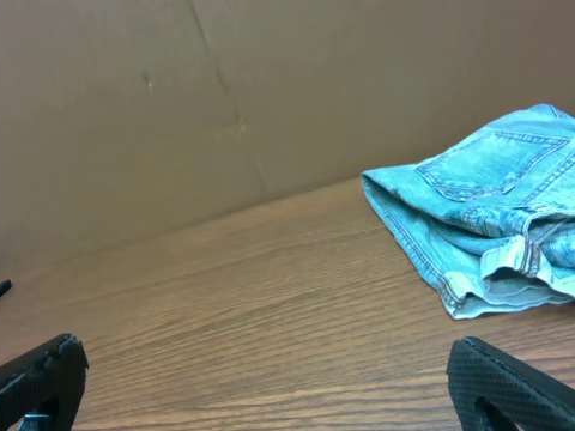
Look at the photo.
Between the point at x=380, y=271 and the point at x=337, y=125, the one closer to the camera is the point at x=380, y=271.
The Euclidean distance from the point at x=337, y=125 to the point at x=171, y=320 measures 36 centimetres.
Of the point at x=495, y=375 and the point at x=347, y=49, nearest the camera position is the point at x=495, y=375.
The range from the camera to the point at x=322, y=243 is 48 centimetres.
